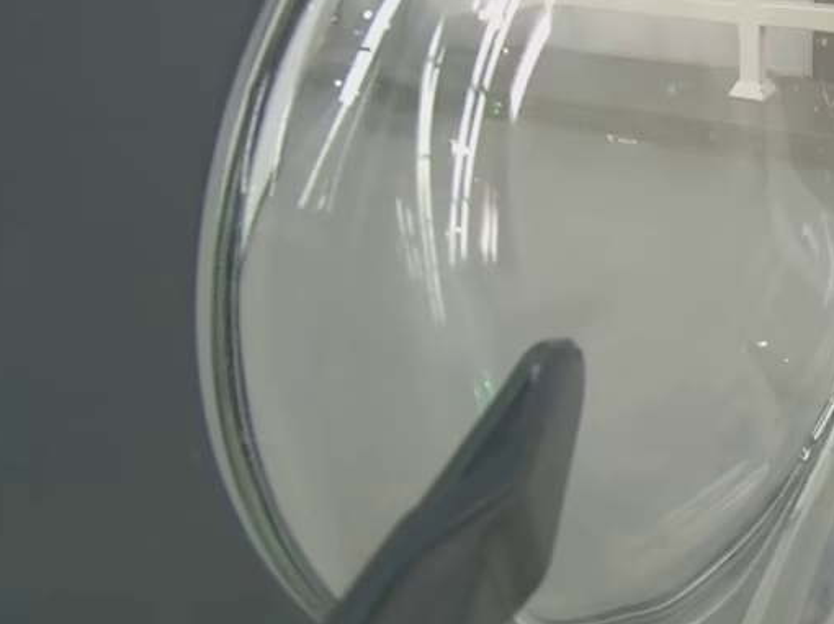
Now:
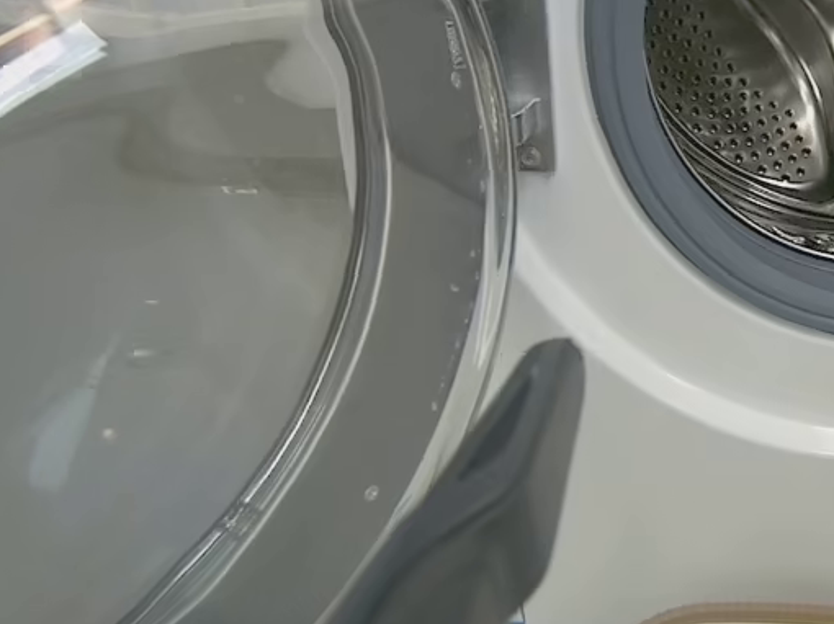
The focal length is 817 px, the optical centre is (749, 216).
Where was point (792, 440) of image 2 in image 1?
out of view
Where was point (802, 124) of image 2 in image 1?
out of view
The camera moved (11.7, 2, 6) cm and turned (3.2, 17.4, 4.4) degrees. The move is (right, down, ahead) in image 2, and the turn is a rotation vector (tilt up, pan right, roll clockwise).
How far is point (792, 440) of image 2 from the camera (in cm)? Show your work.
In image 1: out of view, so can't triangulate
Estimated depth ≈ 48.7 cm
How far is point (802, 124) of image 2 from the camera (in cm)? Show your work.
In image 1: out of view, so can't triangulate
Estimated depth ≈ 72.6 cm
